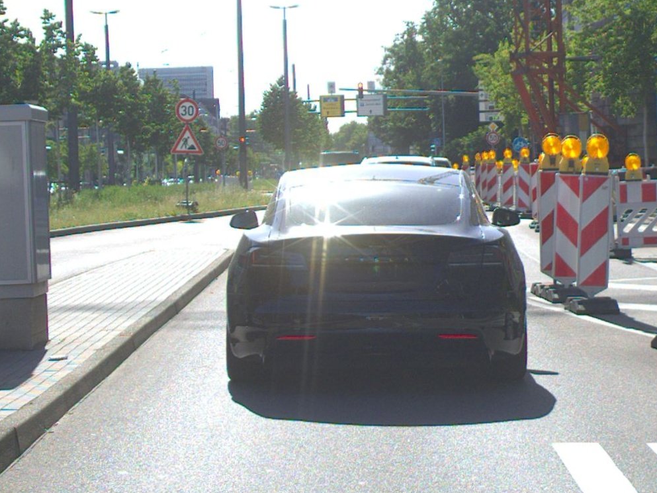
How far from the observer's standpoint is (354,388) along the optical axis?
48.8 feet

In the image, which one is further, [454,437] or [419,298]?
[419,298]

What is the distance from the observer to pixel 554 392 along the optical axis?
14629 millimetres

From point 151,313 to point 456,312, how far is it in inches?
256

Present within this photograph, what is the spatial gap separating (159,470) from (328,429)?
5.80 feet

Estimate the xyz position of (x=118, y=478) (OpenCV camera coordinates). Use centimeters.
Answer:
(-100, 110, 1085)

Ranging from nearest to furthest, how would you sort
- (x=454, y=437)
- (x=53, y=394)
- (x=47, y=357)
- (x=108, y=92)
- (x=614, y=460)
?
1. (x=614, y=460)
2. (x=454, y=437)
3. (x=53, y=394)
4. (x=47, y=357)
5. (x=108, y=92)

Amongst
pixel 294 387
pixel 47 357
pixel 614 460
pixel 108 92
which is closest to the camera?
pixel 614 460

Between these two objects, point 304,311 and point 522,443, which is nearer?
point 522,443

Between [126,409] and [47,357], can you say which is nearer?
[126,409]

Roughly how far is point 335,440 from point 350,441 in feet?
0.28

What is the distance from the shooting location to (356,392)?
14405 millimetres

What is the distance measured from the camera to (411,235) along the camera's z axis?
13.9 meters

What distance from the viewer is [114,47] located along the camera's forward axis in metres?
78.7

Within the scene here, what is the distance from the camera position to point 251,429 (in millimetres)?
12654

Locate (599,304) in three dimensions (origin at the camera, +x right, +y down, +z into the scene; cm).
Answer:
(249, 53, 2079)

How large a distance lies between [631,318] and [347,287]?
22.9ft

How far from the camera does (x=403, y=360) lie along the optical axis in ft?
45.0

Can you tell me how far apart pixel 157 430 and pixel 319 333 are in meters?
1.71

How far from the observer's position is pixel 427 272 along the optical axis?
45.2ft

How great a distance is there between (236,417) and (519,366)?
6.31 ft

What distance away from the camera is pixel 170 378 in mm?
15455

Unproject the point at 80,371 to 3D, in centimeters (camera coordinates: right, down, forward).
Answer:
(-162, 81, 1485)
